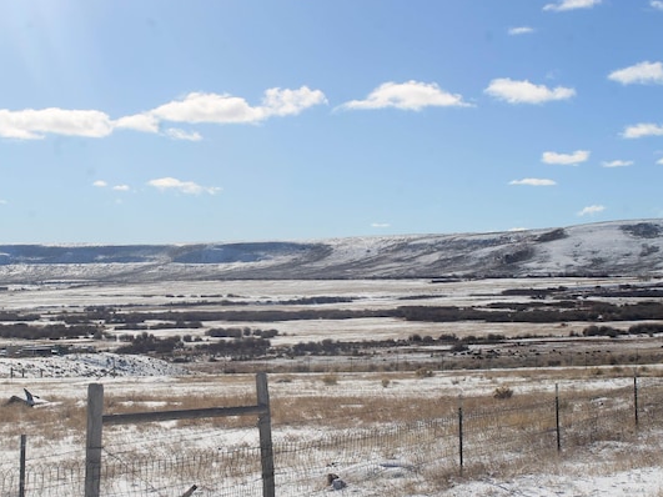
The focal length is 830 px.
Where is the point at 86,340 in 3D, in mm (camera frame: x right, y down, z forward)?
(-18983, 7126, 64305)

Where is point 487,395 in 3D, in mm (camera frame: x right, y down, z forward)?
(4497, 4233, 24138)

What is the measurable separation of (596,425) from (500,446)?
2778mm

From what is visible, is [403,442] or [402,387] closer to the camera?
[403,442]

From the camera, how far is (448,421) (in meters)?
17.0

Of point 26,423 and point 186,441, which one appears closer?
point 186,441

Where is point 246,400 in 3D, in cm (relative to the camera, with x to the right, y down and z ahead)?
(-248, 444, 2434)

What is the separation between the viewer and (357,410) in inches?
823

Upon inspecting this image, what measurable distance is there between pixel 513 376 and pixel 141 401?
46.7 ft

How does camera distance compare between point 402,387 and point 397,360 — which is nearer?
point 402,387

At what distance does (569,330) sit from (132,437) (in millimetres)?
49080

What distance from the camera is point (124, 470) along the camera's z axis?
13142mm

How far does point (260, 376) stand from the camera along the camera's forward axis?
8618mm

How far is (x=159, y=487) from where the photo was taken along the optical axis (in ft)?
38.5

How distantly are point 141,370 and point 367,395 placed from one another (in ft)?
69.7

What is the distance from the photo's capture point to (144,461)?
13849 millimetres

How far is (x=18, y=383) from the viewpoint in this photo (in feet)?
107

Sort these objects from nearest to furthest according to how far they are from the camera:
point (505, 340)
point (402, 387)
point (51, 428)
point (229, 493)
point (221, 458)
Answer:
point (229, 493), point (221, 458), point (51, 428), point (402, 387), point (505, 340)

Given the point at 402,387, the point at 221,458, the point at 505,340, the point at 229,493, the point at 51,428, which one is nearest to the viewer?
the point at 229,493

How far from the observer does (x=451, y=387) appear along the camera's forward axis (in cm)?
2731

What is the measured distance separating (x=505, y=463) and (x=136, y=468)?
5742 millimetres

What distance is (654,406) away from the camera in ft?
57.5

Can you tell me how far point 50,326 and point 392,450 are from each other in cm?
6500
